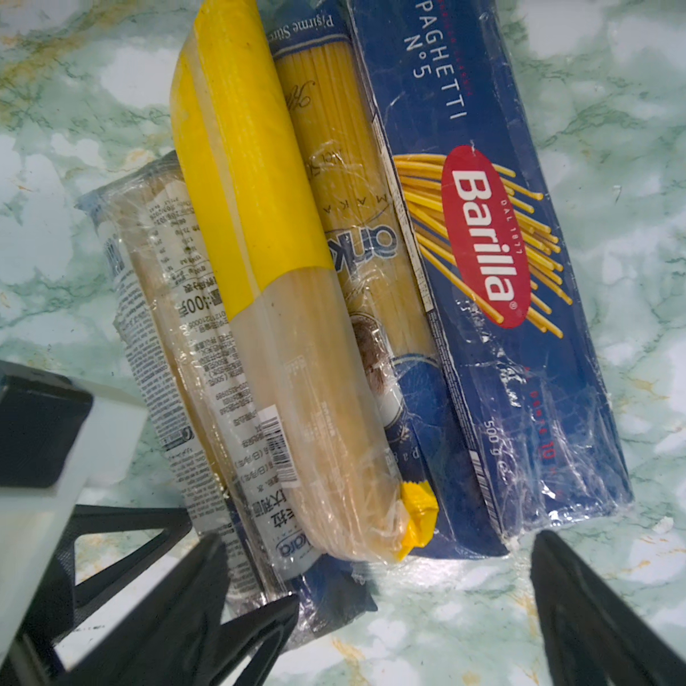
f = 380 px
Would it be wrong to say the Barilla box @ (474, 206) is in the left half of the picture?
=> Yes
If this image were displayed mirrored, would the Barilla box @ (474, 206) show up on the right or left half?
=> Left
